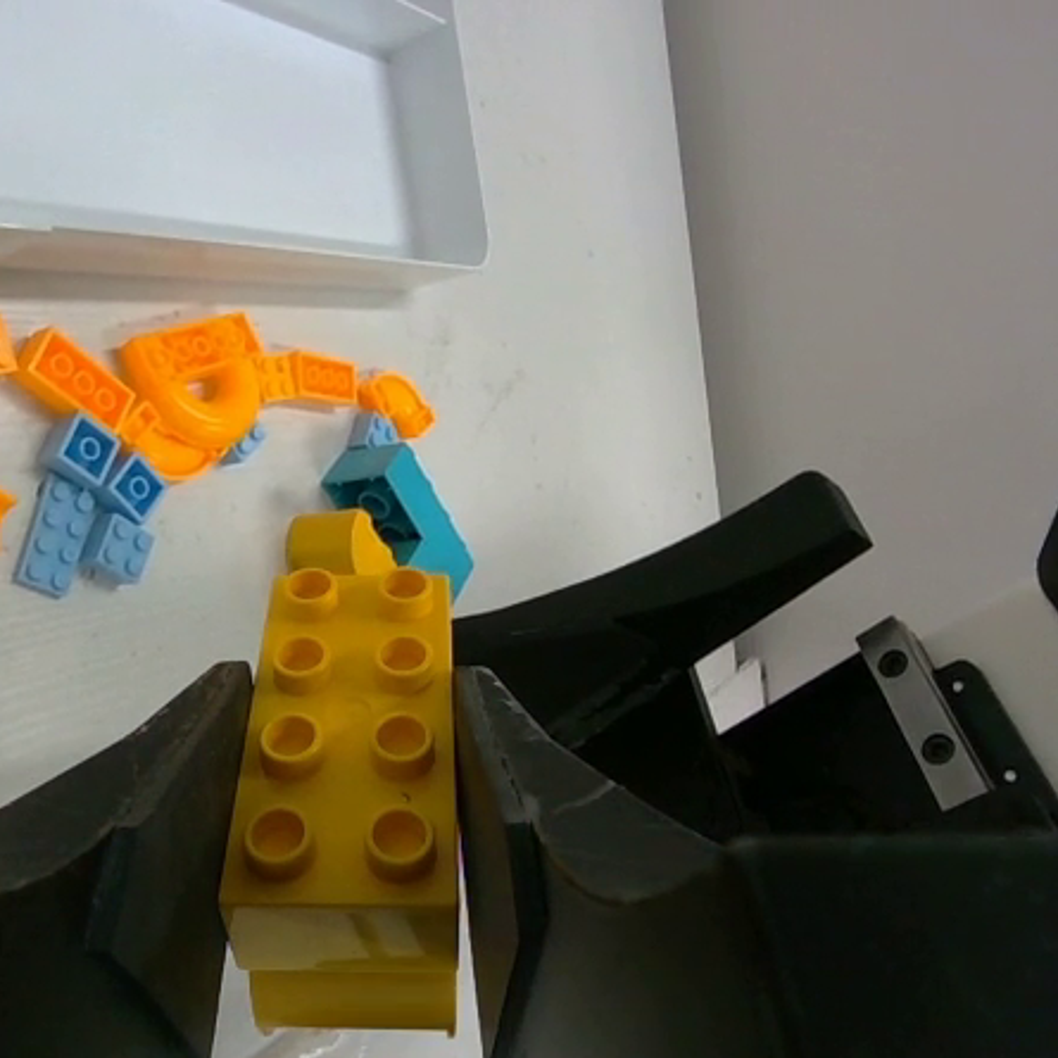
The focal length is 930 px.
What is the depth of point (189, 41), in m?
0.310
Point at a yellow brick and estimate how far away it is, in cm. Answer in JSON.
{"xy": [341, 838], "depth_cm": 11.9}
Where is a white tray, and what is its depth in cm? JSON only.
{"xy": [257, 141], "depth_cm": 33.5}
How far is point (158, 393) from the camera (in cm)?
28.6
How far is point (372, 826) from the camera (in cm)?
11.5
